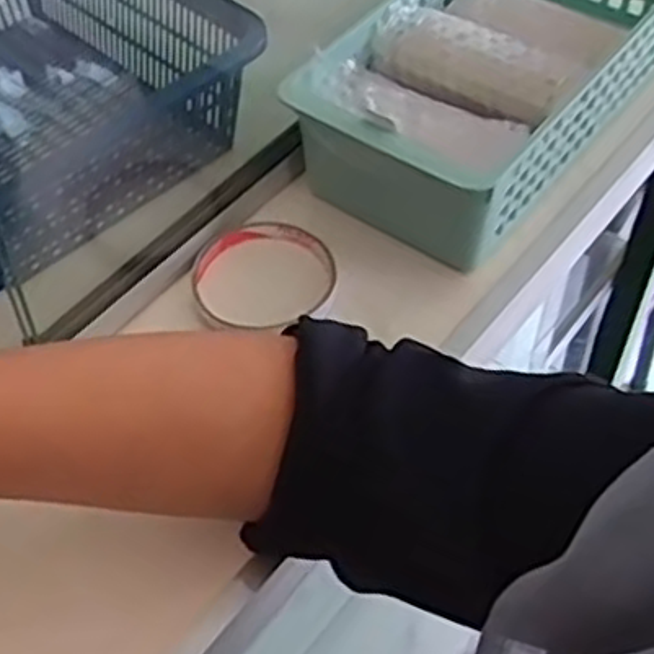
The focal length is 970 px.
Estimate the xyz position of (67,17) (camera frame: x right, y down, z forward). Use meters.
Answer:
(-0.192, -0.229, 0.693)

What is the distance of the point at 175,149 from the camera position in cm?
60.1

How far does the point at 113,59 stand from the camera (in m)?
0.679

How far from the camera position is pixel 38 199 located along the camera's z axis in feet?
1.942

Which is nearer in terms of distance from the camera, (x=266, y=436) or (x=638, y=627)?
(x=638, y=627)

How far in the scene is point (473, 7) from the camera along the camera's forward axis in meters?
0.621

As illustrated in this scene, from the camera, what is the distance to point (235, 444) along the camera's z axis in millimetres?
391

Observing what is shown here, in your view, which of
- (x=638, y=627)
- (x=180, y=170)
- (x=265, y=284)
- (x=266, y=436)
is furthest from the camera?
(x=180, y=170)

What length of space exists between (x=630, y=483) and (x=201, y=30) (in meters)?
0.413

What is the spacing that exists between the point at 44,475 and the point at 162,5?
0.366 metres

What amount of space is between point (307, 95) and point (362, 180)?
0.188ft

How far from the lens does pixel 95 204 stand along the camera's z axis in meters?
0.584

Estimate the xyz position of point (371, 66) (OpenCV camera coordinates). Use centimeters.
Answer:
(2.7, -15.9, 58.5)

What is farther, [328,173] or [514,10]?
[514,10]

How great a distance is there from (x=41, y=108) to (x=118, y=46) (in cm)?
7.0

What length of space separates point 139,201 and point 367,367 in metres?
0.243

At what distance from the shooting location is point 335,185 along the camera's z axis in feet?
1.822

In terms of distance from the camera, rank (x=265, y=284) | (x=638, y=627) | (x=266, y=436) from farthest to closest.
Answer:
(x=265, y=284)
(x=266, y=436)
(x=638, y=627)

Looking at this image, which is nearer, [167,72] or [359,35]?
[359,35]

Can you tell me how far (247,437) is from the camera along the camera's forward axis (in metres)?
0.392

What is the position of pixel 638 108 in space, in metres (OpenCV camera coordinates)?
(0.214, -0.151, 0.677)

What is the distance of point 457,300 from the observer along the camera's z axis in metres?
0.563

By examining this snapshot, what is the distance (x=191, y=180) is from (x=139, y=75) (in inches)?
4.55
